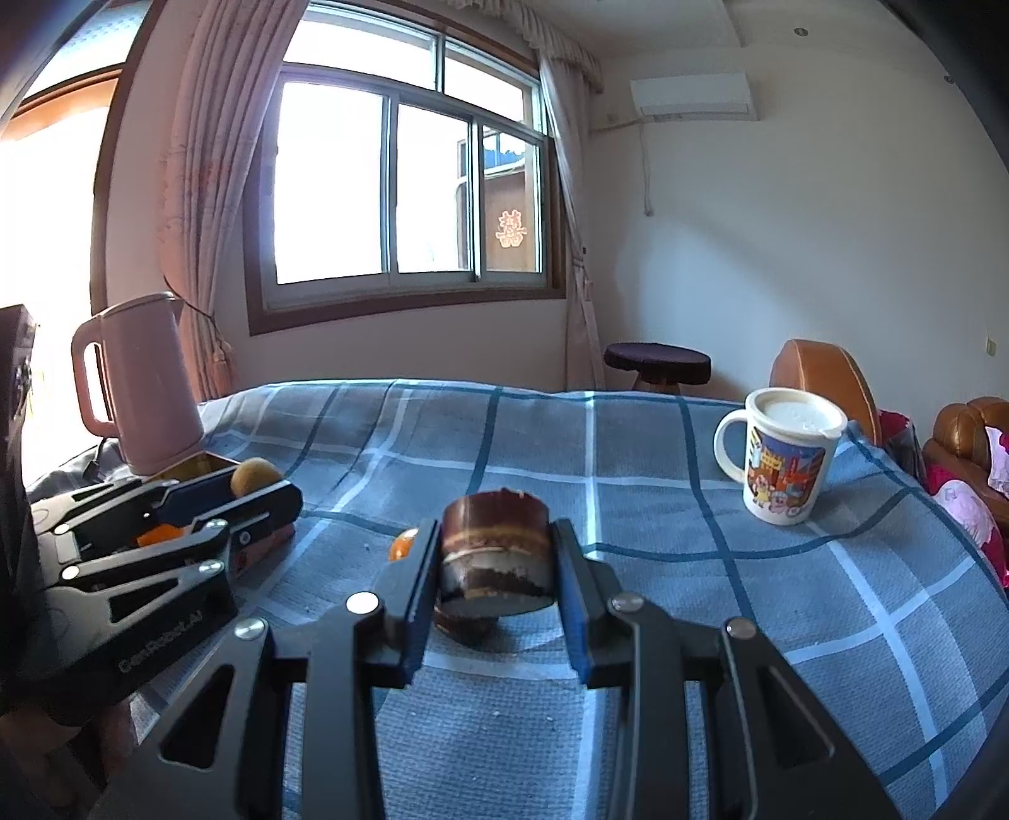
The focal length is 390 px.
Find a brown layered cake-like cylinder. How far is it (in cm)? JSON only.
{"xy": [495, 536], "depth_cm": 10.0}
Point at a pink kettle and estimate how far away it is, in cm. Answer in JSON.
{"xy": [169, 414], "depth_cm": 37.6}
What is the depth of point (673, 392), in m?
1.985
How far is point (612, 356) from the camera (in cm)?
203.1
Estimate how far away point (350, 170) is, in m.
1.217
